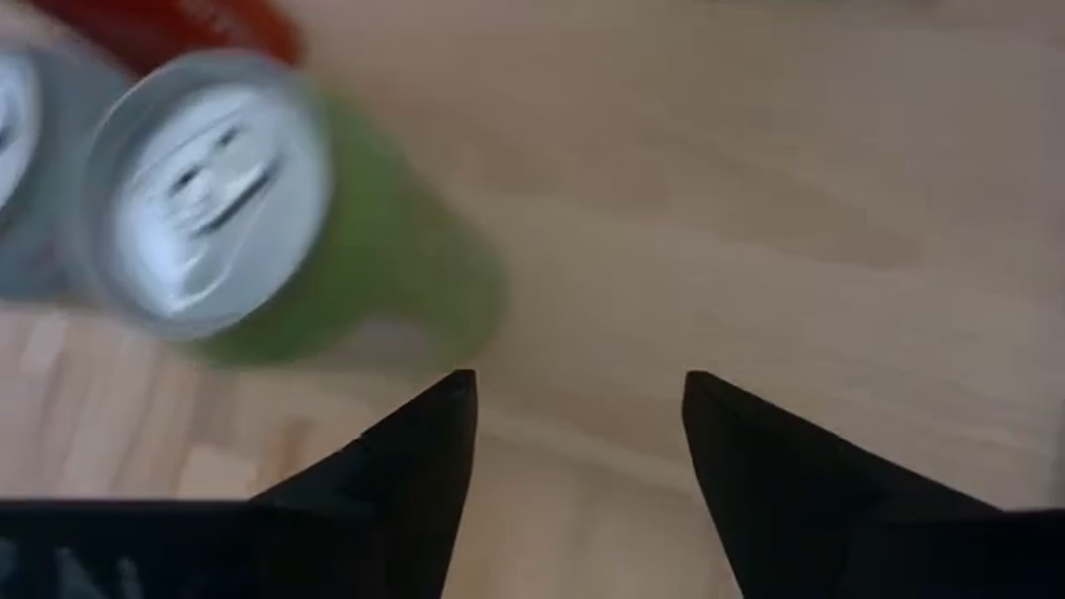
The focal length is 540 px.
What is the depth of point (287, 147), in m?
0.09
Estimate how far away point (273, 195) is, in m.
0.09
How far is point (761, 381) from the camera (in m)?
0.19
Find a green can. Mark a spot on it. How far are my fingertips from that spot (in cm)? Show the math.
Where the fingertips would meet: pixel (586, 399), depth ≈ 11.0 cm
Green can: pixel (268, 243), depth ≈ 9.3 cm
Forward = object depth - fingertip depth = 9.3 - 11.0 = -1.7 cm
Right of the fingertips ≈ -5.7 cm
Down from the fingertips ≈ -3.0 cm
Straight-line distance = √(forward² + right² + down²) = √((-1.7)² + (-5.7)² + (-3.0)²) = 6.7 cm
